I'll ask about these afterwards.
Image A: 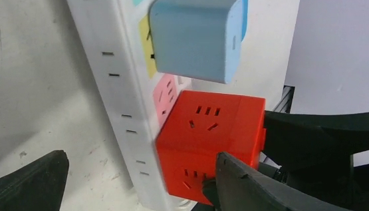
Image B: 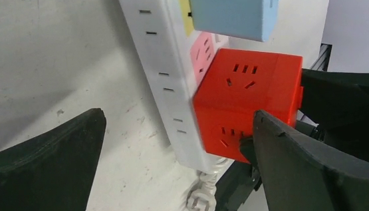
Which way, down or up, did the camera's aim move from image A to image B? down
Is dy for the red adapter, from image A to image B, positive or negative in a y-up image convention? positive
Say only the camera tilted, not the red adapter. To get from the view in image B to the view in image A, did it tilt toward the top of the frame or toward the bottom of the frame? toward the top of the frame
